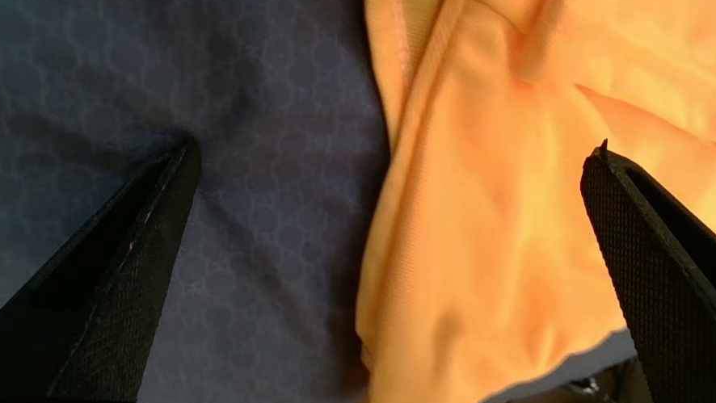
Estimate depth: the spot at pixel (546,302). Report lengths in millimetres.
179 mm
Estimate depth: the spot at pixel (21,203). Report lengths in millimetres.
98 mm
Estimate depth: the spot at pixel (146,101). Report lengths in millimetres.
102 mm
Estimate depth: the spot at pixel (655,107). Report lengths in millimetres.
175 mm
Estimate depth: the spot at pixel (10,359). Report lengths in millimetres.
67 mm
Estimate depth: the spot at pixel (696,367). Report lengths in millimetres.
80 mm
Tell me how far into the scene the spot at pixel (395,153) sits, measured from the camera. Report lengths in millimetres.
136 mm
